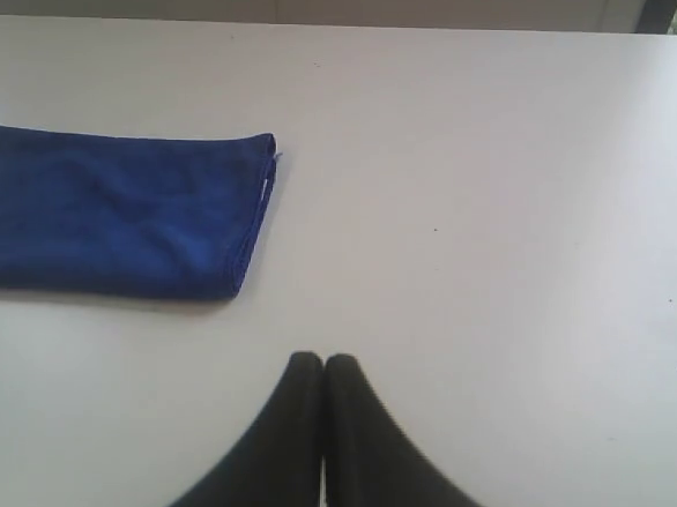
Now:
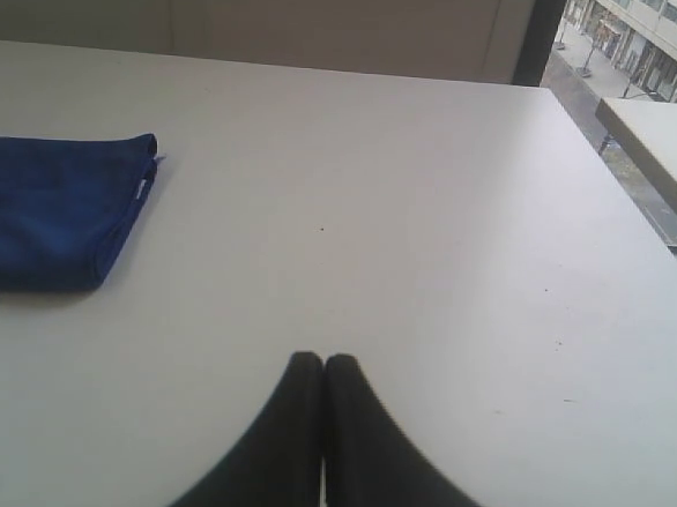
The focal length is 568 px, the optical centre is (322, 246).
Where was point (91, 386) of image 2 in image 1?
[238, 395]
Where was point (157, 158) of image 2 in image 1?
[276, 156]
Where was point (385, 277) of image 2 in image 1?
[498, 286]
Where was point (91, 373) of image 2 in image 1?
[236, 383]
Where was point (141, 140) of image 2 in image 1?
[261, 139]
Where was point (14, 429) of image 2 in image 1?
[180, 433]
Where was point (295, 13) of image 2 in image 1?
out of view
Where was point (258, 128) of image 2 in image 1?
[369, 111]
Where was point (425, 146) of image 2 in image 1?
[544, 123]
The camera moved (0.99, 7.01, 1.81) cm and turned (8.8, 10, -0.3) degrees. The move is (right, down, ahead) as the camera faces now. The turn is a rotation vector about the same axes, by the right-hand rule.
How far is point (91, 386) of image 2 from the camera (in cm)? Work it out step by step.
Same point in image 1: (238, 395)
Lens distortion: small
With the camera's turn undone = (238, 395) rotated by (-8.8, -10, 0.3) degrees = (124, 502)
Disparity in y = 502 − 386 = 116 px
Pixels from centre = 502 − 246 = 256 px
Depth = (focal length × move down − pixels from centre × move ahead) ÷ disparity = (568 × 7.01 − 256 × 1.81) ÷ 116 = (3981.68 − 463.36) ÷ 116 = 3518.32 ÷ 116 = 30.3 cm
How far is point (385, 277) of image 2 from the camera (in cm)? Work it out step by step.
Same point in image 1: (498, 286)
Lens distortion: small
With the camera's turn undone = (498, 286) rotated by (-8.8, -10, 0.3) degrees = (396, 373)
Disparity in y = 373 − 277 = 96 px
Pixels from centre = 373 − 246 = 127 px
Depth = (focal length × move down − pixels from centre × move ahead) ÷ disparity = (568 × 7.01 − 127 × 1.81) ÷ 96 = (3981.68 − 229.87) ÷ 96 = 3751.81 ÷ 96 = 39.1 cm
